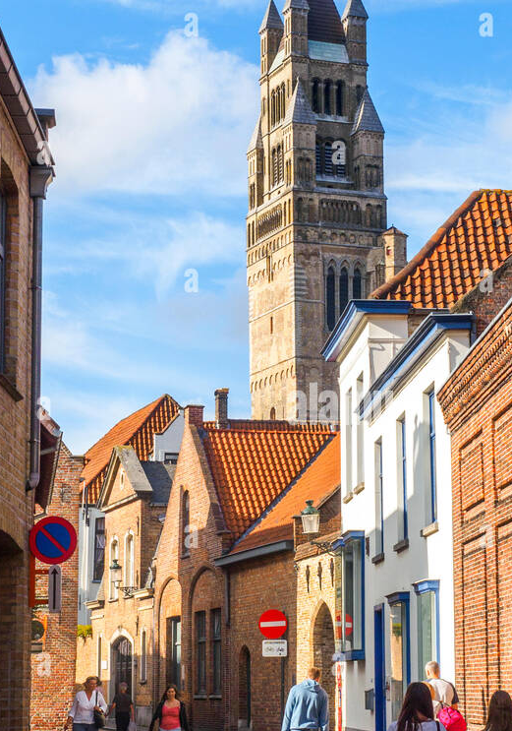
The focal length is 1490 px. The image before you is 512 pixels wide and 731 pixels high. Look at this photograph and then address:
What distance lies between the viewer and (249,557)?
3747 centimetres

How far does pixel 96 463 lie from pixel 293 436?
778 inches

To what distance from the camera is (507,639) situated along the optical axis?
59.0 feet

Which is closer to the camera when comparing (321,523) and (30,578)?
(30,578)

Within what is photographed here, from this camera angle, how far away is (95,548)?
56.1 m

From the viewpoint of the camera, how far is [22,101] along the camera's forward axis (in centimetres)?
1247

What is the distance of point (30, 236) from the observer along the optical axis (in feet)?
46.2

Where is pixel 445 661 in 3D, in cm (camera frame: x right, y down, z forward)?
(282, 440, 2179)

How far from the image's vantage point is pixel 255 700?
37.1 meters

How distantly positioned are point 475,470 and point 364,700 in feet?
29.3

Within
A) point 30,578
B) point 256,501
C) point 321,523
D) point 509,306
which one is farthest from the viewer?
point 256,501

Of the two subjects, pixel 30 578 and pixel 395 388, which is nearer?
pixel 30 578

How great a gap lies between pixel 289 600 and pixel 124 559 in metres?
17.9

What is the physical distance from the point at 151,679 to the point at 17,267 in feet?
119

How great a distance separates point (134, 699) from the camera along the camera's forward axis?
5175cm

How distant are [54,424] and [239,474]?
24.7 meters

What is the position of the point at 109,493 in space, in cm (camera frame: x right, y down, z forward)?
(-537, 470, 5474)

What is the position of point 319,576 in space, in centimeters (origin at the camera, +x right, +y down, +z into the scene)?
(141, 465, 3266)

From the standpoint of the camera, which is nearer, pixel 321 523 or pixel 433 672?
pixel 433 672

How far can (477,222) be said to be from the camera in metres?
27.4

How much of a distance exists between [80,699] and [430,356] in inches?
327

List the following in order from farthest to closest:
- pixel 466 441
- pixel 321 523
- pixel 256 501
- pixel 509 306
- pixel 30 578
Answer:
pixel 256 501, pixel 321 523, pixel 466 441, pixel 509 306, pixel 30 578

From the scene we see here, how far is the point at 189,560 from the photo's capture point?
4360 cm
